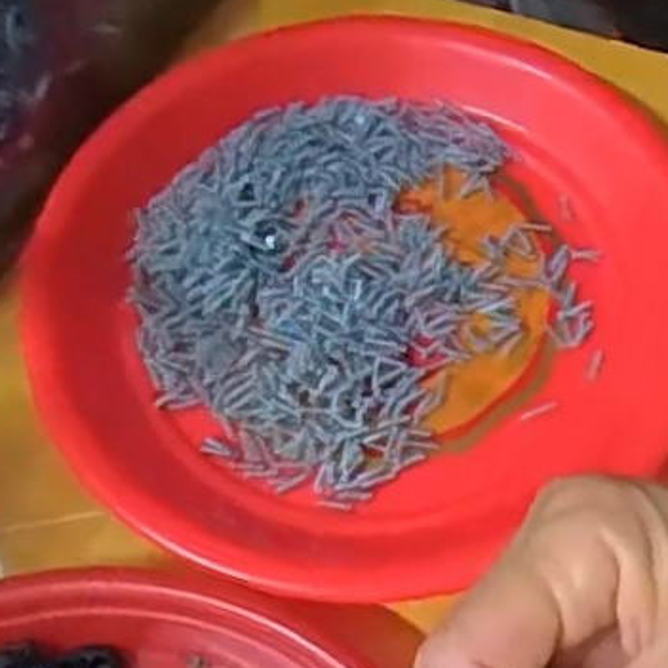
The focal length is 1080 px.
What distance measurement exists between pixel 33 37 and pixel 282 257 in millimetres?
120

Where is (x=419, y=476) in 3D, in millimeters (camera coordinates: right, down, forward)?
(28, 46, 347)

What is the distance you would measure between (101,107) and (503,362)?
0.177 metres

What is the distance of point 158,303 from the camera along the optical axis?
1.271ft

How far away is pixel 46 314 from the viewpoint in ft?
1.205

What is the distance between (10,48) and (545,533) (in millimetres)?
280

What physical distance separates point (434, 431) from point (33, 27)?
208 mm

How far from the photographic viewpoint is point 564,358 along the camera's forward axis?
0.368 meters

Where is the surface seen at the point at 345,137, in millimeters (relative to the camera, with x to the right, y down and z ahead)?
(5, -75, 419)

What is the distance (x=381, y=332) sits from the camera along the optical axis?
372 millimetres

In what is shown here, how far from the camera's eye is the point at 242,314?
38.1 centimetres

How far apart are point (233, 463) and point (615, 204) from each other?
165 millimetres

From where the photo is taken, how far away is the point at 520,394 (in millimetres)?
361

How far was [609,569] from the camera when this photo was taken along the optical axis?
21.7cm

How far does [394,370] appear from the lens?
1.199 ft

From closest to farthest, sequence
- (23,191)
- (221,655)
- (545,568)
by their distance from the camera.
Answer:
1. (545,568)
2. (221,655)
3. (23,191)

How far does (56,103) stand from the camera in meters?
0.403

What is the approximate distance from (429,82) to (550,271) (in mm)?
94

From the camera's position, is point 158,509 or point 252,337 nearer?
point 158,509

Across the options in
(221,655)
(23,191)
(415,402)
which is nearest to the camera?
(221,655)

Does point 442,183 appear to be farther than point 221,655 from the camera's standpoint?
Yes

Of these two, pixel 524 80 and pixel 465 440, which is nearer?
pixel 465 440

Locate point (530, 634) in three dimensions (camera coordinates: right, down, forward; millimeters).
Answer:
(40, 61, 213)
